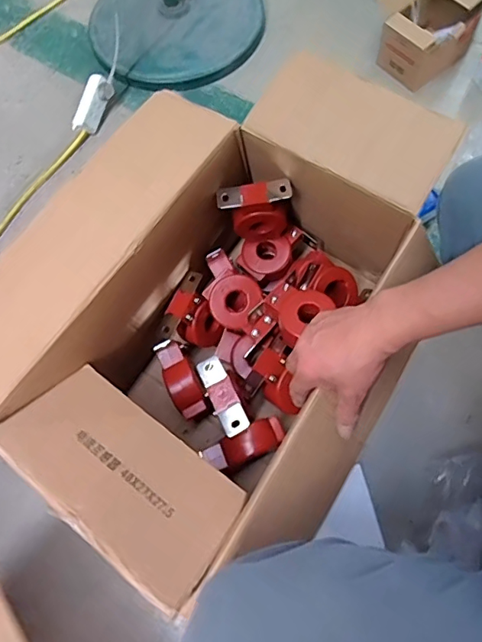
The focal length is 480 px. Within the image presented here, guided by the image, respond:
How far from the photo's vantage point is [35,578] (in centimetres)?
76.0

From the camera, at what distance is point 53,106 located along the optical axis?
3.247ft

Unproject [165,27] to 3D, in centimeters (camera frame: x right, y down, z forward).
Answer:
(-17.0, -65.4, 97.4)

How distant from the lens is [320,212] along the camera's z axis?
0.697m

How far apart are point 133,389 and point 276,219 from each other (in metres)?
0.362

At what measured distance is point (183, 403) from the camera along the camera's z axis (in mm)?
729

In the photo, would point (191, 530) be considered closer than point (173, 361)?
Yes

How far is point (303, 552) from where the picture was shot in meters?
0.432

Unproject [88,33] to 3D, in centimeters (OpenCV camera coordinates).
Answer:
(-34.7, -65.5, 100.6)

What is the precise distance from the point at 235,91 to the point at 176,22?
21.2cm

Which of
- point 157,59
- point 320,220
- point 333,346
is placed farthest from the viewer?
point 157,59

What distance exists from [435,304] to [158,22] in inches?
35.51

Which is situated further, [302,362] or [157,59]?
[157,59]

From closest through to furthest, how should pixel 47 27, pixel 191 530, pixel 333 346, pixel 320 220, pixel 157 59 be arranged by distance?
pixel 333 346
pixel 191 530
pixel 320 220
pixel 157 59
pixel 47 27

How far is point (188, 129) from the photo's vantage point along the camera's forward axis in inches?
24.95

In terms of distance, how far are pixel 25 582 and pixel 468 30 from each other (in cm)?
115.9

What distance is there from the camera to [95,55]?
993 millimetres

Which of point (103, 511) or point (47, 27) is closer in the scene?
point (103, 511)

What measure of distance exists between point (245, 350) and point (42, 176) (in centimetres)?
55.3

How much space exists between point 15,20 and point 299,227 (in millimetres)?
898

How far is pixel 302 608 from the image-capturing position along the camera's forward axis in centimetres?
39.4

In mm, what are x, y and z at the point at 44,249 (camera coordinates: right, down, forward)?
(-260, -100, 648)

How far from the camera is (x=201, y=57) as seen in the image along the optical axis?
36.57 inches
